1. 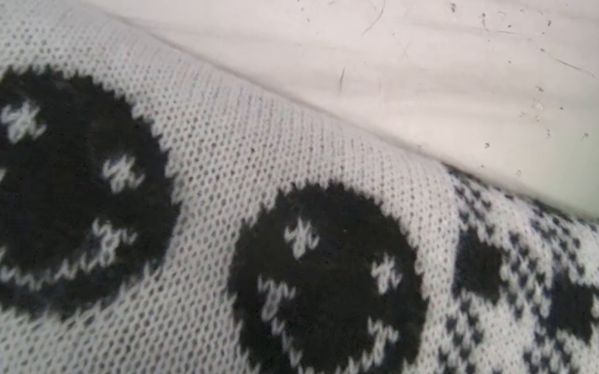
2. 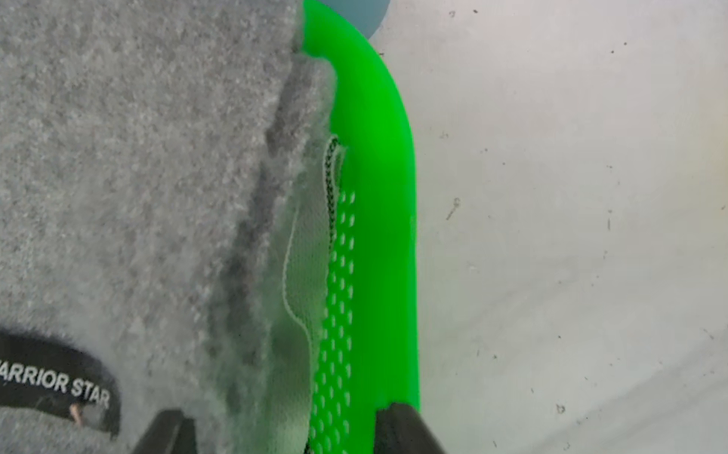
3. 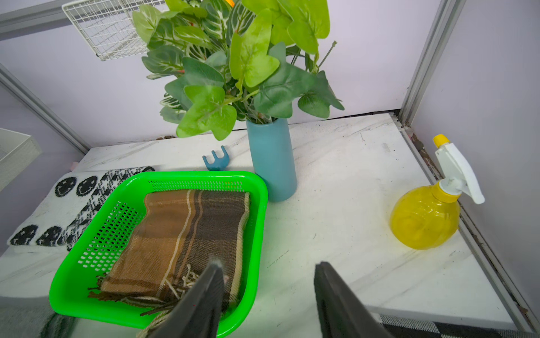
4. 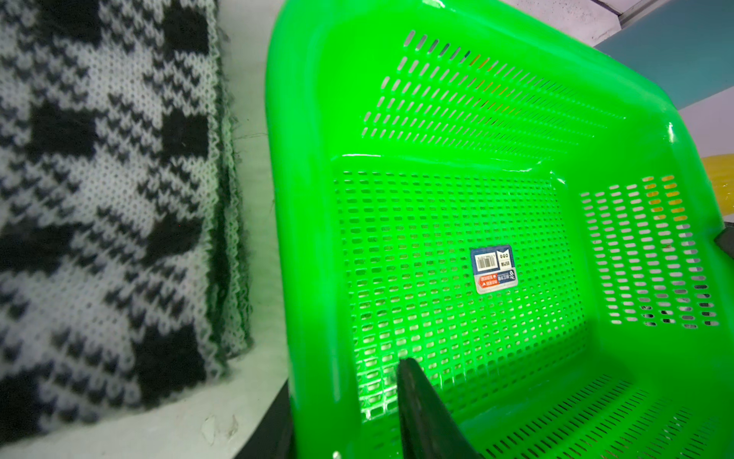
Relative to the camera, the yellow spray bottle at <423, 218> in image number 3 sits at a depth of 0.31 m.
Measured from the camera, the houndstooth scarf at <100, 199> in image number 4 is 0.09 m away.
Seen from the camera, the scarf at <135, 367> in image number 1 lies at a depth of 0.12 m.
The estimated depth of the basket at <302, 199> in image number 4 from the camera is 0.07 m.
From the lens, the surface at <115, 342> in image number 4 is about 0.07 m away.
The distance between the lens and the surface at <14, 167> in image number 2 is 0.13 m.
